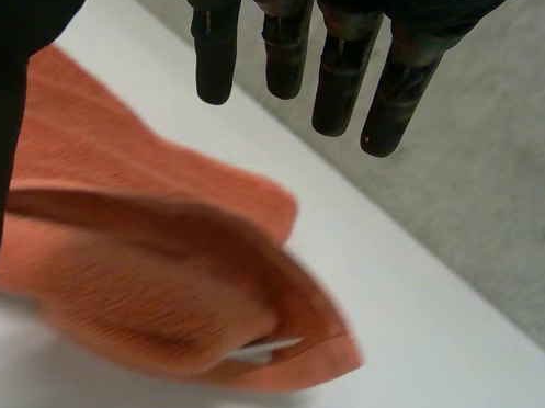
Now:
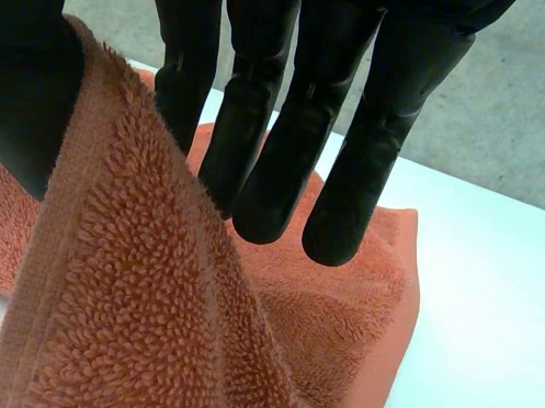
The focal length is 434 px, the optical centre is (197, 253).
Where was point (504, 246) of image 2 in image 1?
[456, 338]
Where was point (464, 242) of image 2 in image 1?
[422, 323]
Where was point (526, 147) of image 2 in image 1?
[510, 256]
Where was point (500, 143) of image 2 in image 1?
[489, 244]
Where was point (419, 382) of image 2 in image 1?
out of view
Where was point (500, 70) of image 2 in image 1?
[511, 181]
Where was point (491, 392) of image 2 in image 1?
out of view
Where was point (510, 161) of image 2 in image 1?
[492, 264]
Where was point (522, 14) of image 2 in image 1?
out of view
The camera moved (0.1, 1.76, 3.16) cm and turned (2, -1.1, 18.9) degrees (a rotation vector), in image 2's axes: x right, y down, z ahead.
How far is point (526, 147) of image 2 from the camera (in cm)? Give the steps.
Match in image 1: (510, 256)
Lens distortion: small
With the camera's turn undone = (510, 256) rotated by (-2, 1.1, -18.9) degrees = (508, 167)
Shift in y = 167 − 147 = 20 px
Pixels from centre = 167 − 253 = -86 px
Depth = (focal length × move down − pixels from centre × move ahead) ÷ shift = (434 × 1.76 − (-86) × 3.16) ÷ 20 = (763.84 − (-271.76)) ÷ 20 = 1035.6 ÷ 20 = 51.8 cm
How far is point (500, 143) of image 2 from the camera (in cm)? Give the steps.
Match in image 1: (489, 244)
Lens distortion: small
With the camera's turn undone = (489, 244) rotated by (-2, 1.1, -18.9) degrees = (483, 163)
Shift in y = 163 − 143 = 20 px
Pixels from centre = 163 − 253 = -90 px
Depth = (focal length × move down − pixels from centre × move ahead) ÷ shift = (434 × 1.76 − (-90) × 3.16) ÷ 20 = (763.84 − (-284.4)) ÷ 20 = 1048.24 ÷ 20 = 52.4 cm
